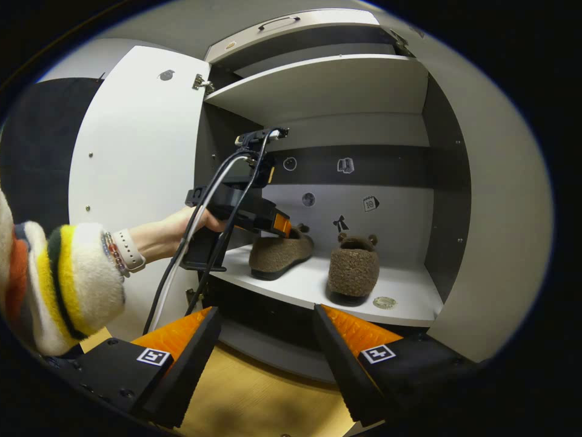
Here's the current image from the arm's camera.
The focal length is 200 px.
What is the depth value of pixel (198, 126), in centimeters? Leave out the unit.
36.0

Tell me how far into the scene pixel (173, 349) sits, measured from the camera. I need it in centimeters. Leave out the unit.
6.5

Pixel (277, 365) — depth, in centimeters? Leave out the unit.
27.6

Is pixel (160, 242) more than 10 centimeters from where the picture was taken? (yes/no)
Yes

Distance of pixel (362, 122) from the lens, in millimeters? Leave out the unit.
434

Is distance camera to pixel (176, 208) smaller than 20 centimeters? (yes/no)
No

